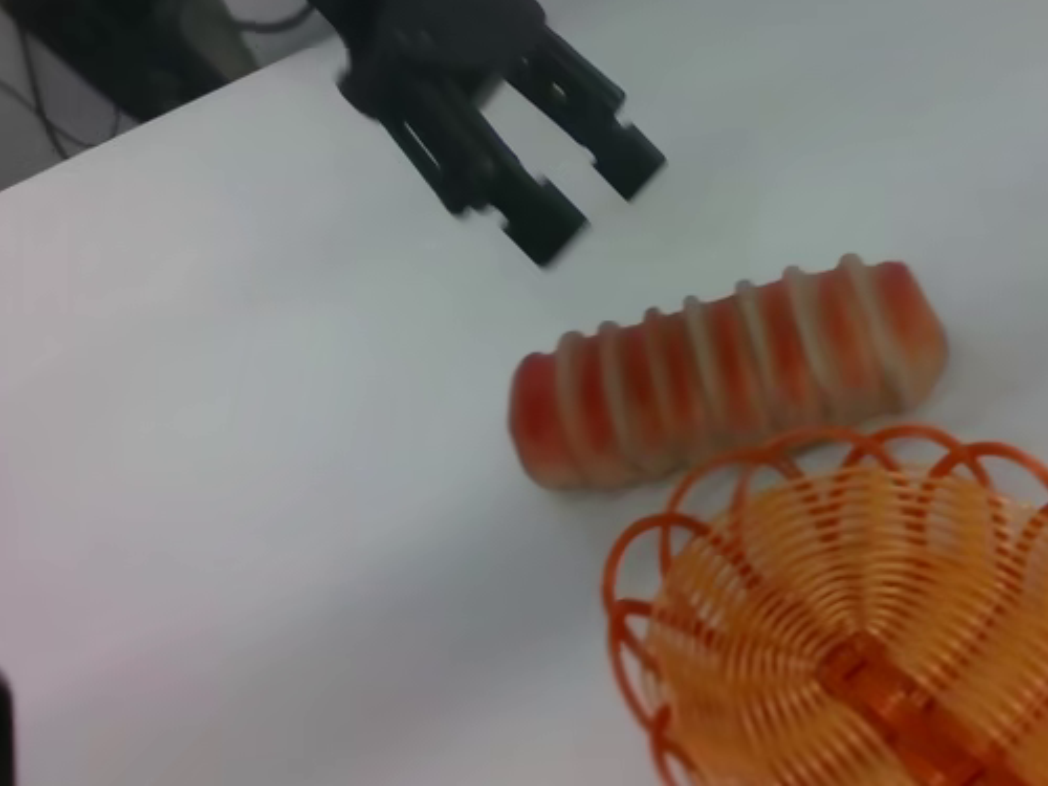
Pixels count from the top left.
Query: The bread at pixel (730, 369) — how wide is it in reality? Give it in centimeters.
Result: Approx. 6 cm.
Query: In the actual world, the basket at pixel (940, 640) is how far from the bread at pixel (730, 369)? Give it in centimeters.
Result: Approx. 12 cm.
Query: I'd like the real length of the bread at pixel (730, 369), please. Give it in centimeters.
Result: Approx. 16 cm.
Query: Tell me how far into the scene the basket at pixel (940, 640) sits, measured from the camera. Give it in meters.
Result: Approx. 0.38 m.
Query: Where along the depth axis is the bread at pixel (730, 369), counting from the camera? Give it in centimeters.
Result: Approx. 46 cm.
